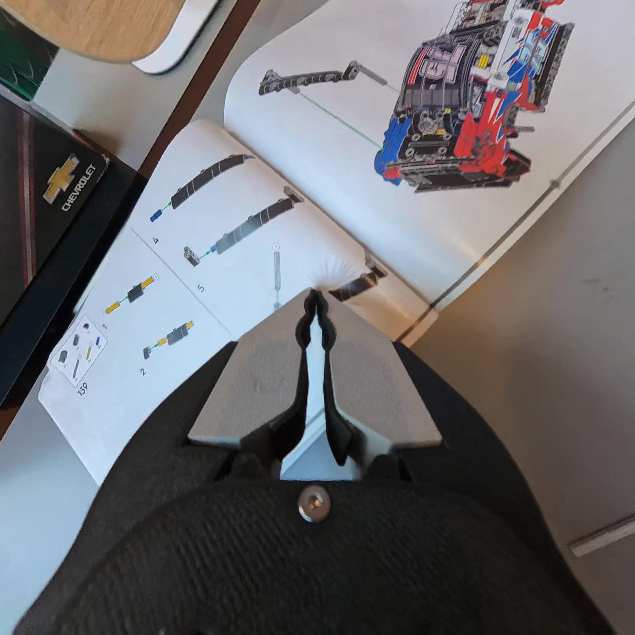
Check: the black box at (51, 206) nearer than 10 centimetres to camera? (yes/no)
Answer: no
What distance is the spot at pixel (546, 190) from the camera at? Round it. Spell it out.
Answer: fourteen centimetres
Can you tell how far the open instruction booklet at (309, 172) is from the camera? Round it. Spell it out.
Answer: sixteen centimetres
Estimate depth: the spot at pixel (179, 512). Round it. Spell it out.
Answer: five centimetres
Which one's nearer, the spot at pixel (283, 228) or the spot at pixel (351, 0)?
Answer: the spot at pixel (283, 228)
